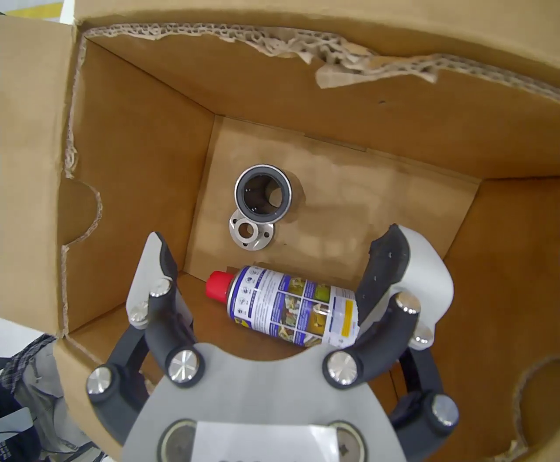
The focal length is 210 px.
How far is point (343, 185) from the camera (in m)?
0.219
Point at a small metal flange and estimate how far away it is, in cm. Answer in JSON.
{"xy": [250, 229], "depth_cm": 25.2}
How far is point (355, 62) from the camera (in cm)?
7.6
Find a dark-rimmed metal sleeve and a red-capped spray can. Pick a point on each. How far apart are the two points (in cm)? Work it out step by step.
Dark-rimmed metal sleeve: at (264, 199), depth ≈ 22.6 cm
Red-capped spray can: at (288, 307), depth ≈ 19.4 cm
Gap across the image ≈ 10.7 cm
Depth gap = 22.6 - 19.4 = 3.2 cm
Straight-line distance = sqrt(gap across the image^2 + depth gap^2) = sqrt(10.7^2 + 3.2^2) = 11.2 cm
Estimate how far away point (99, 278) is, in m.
0.176
